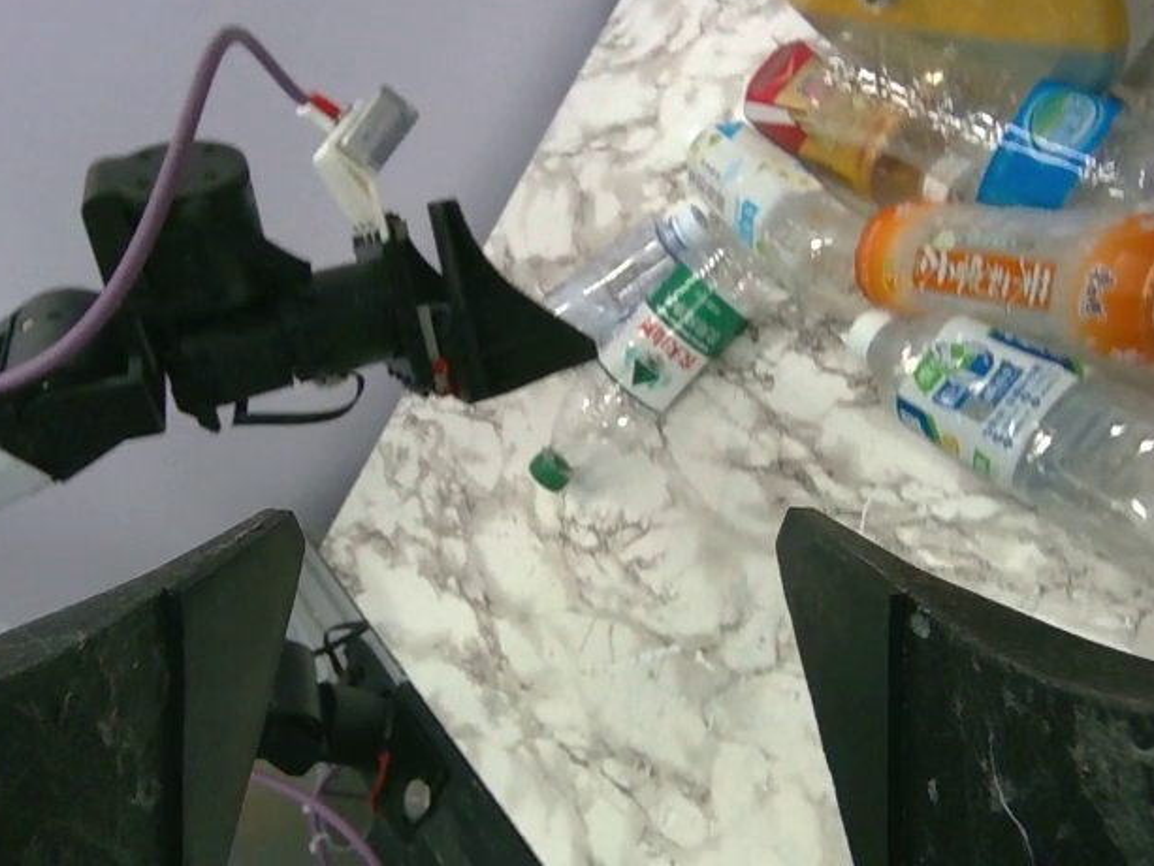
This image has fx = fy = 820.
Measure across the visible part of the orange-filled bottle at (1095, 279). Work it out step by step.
True span: about 6.3 cm
Endpoints: (1091, 352), (1099, 209)
Span in the image = sqrt((1099 - 1091)^2 + (352 - 209)^2) = 143 px
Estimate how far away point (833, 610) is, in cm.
12.0
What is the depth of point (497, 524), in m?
0.69
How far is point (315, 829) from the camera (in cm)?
71.1
